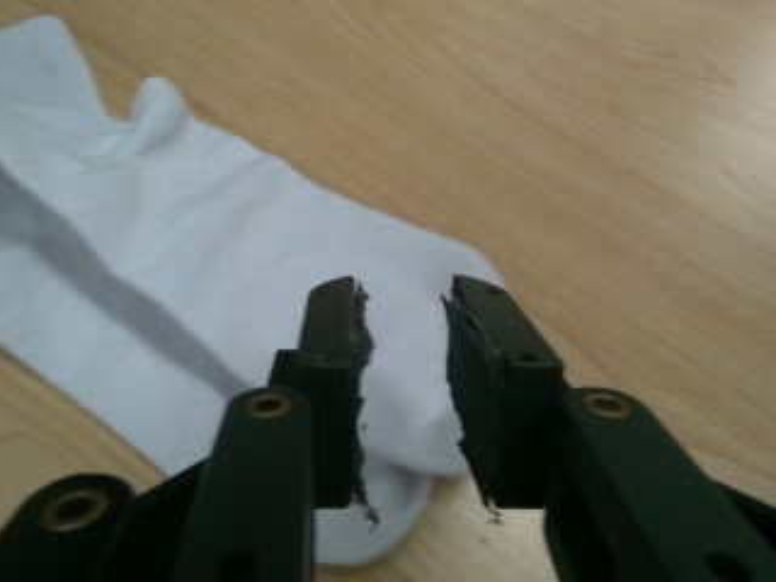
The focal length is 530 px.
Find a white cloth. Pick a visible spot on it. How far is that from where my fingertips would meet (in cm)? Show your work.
Where the fingertips would meet: pixel (399, 331), depth ≈ 11.2 cm
White cloth: pixel (139, 243), depth ≈ 18.0 cm
Ahead = object depth - fingertip depth = 18.0 - 11.2 = 6.8 cm
Right of the fingertips ≈ -8.3 cm
Down from the fingertips ≈ -2.5 cm
Straight-line distance = √(ahead² + right² + down²) = √(6.8² + (-8.3)² + (-2.5)²) = 11.0 cm
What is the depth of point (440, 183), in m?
0.197
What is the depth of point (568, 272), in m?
0.176
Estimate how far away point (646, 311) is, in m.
0.168
